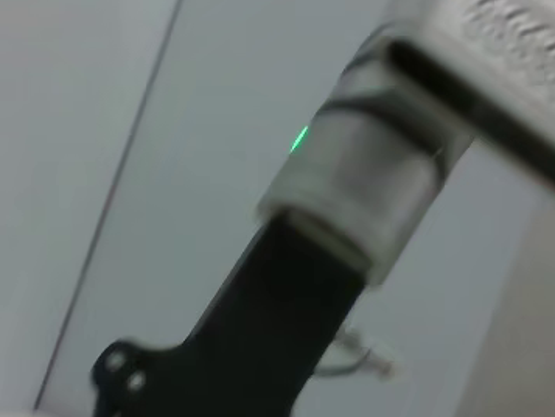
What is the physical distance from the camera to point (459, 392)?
88.6cm

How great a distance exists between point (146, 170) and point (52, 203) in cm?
12.4

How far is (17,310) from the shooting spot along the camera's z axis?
0.871 m

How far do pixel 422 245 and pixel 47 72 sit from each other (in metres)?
0.372

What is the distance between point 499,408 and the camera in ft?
5.672

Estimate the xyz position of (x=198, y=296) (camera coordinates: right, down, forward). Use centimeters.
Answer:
(-7.8, 8.7, 93.4)

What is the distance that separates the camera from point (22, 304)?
0.874 meters

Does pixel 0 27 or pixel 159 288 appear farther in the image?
pixel 159 288

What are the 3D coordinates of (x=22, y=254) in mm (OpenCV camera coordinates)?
(-232, 41, 847)

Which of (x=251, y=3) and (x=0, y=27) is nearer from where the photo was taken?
(x=0, y=27)

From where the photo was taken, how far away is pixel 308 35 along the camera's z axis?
0.940 meters

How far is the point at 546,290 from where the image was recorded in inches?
67.92

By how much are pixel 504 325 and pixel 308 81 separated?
0.937 meters

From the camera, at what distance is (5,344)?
0.869 metres

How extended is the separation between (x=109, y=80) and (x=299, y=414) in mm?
366

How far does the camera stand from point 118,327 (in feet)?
3.118

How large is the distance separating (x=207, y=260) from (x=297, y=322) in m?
0.583

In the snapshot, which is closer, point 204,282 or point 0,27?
point 0,27

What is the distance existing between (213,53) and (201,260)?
0.208 m

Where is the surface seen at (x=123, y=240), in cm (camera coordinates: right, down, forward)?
(-15.7, 3.2, 95.9)

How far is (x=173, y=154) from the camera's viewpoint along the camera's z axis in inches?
37.64
